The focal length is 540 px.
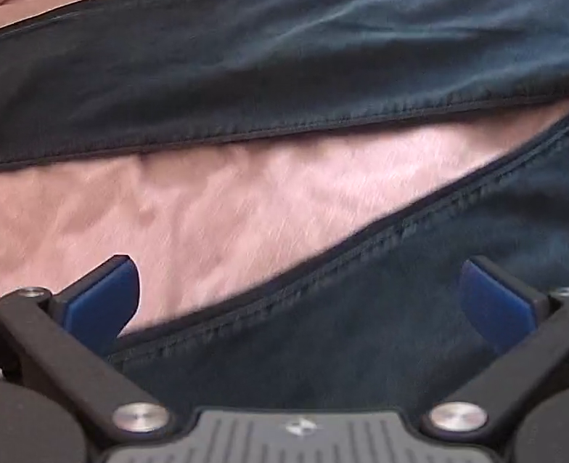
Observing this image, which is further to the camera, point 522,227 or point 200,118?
point 200,118

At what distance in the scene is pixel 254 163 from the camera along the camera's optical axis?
0.44 m

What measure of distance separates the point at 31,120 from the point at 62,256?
0.14 meters

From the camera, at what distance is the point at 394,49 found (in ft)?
1.48

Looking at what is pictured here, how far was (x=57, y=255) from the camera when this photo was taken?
1.400 feet

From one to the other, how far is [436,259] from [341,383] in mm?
103

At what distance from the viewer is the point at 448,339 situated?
33.6 centimetres

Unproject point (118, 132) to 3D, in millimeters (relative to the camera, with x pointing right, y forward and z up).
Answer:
(-146, 454, 83)

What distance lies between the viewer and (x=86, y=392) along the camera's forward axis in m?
0.07

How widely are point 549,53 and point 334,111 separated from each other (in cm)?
20.5

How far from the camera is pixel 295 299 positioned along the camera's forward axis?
36.2 centimetres

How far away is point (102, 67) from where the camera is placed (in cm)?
47.9

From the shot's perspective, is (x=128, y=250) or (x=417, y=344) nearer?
(x=417, y=344)

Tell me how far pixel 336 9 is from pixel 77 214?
301mm

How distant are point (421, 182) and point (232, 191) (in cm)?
15.0

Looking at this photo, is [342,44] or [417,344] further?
[342,44]

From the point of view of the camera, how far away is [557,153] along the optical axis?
0.38 metres

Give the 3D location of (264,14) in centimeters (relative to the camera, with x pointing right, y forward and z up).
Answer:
(-2.0, 48.1, 20.3)

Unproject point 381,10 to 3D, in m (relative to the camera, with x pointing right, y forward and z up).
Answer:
(0.091, 0.471, 0.205)

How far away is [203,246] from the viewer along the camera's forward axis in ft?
1.37

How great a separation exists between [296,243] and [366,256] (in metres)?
0.06
